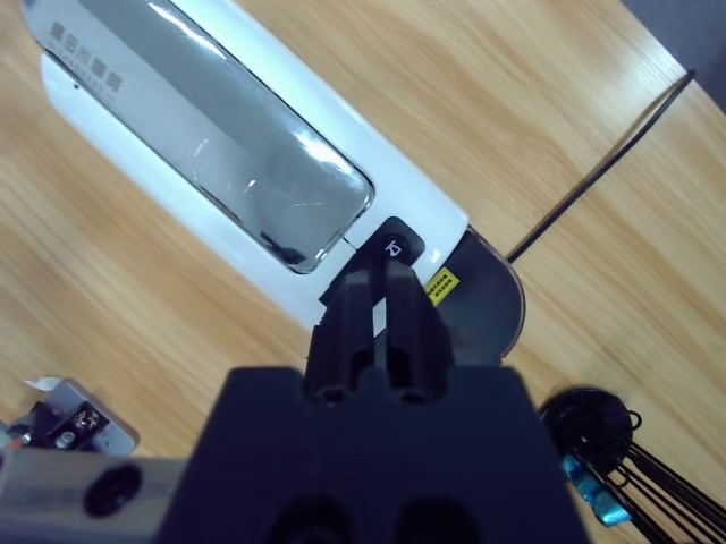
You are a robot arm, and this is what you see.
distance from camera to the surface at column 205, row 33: 134 millimeters
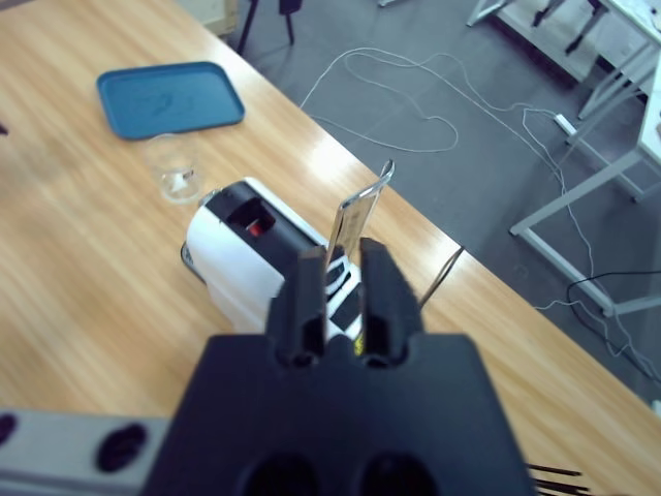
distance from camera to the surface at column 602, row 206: 2144 millimeters
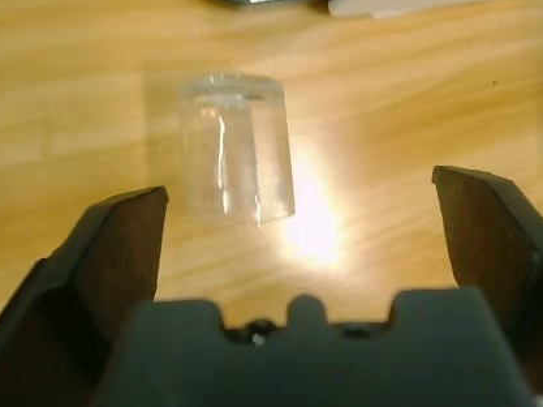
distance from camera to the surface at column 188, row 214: 276 millimeters
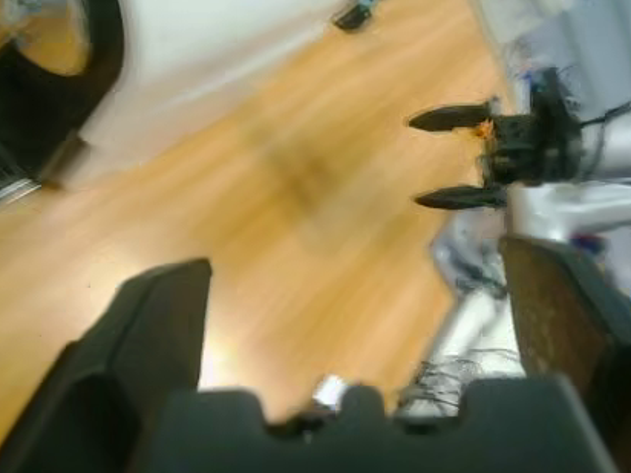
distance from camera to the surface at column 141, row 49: 192 millimeters
